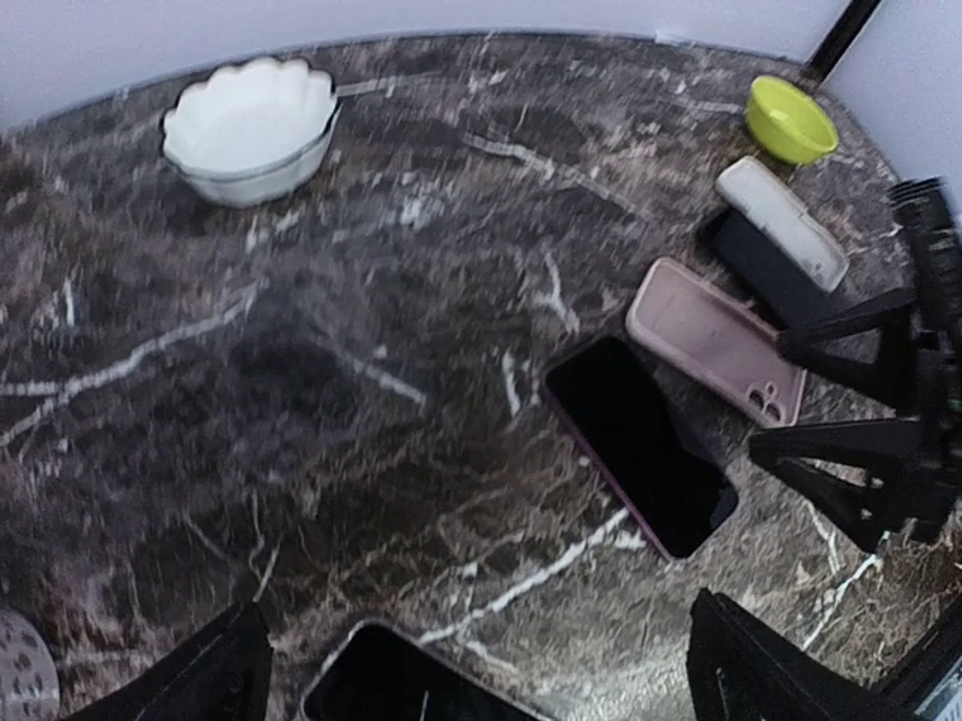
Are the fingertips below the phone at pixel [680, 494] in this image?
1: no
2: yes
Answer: 2
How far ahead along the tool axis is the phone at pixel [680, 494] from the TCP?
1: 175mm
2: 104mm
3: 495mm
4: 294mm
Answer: 1
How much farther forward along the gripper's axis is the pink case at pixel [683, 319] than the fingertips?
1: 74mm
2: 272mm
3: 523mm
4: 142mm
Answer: 2
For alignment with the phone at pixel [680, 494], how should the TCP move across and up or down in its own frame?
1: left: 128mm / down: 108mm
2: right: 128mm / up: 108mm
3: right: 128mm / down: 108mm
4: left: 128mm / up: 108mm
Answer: 3
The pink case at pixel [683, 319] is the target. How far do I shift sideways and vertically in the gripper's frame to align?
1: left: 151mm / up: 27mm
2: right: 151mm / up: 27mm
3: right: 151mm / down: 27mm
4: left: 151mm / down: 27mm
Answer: 3
